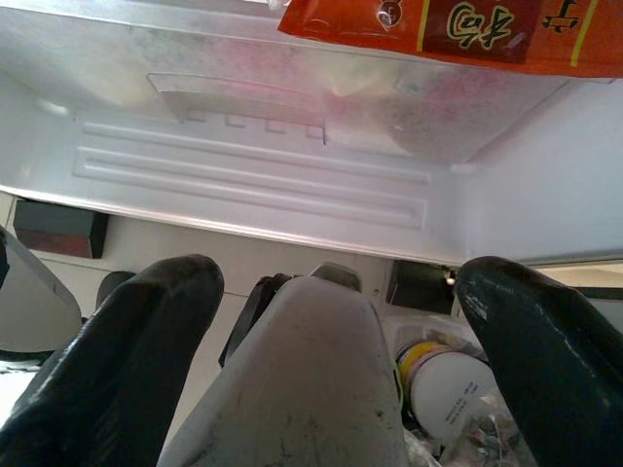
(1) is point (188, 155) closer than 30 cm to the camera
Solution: no
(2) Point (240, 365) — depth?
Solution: 11.8 cm
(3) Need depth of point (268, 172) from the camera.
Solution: 48.4 cm
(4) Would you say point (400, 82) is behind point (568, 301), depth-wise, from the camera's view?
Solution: yes
